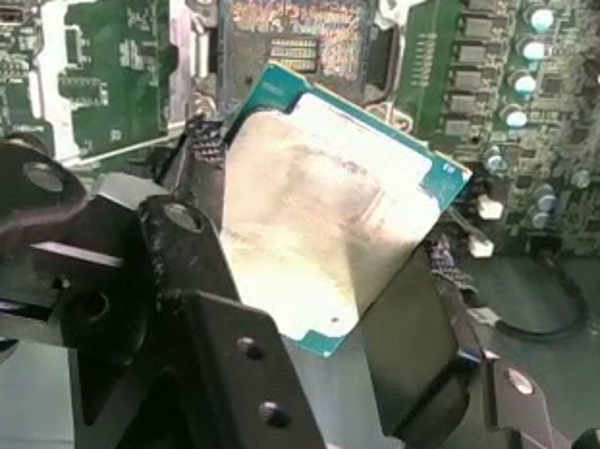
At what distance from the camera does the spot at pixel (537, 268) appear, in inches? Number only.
13.9
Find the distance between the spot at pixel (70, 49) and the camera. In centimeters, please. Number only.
30.2
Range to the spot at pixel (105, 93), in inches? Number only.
12.3
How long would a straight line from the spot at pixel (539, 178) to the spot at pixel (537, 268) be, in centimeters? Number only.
4.3
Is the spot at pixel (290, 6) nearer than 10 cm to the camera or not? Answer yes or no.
No
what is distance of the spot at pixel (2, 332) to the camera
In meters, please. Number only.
0.103
